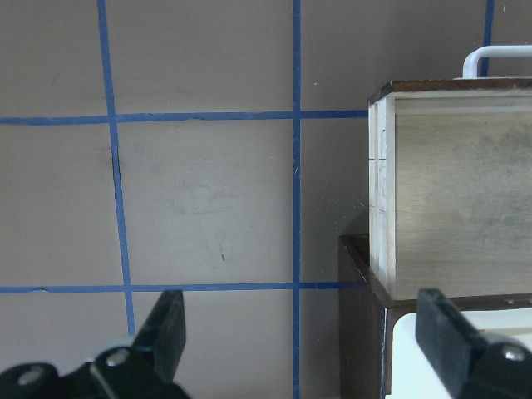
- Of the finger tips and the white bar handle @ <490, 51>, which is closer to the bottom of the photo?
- the finger tips
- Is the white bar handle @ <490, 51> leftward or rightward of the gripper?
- right
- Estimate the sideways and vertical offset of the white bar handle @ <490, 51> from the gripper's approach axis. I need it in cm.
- 18.4 cm to the right / 13.0 cm up
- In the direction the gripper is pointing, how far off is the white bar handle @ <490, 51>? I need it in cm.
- about 23.2 cm
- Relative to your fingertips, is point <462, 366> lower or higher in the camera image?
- lower
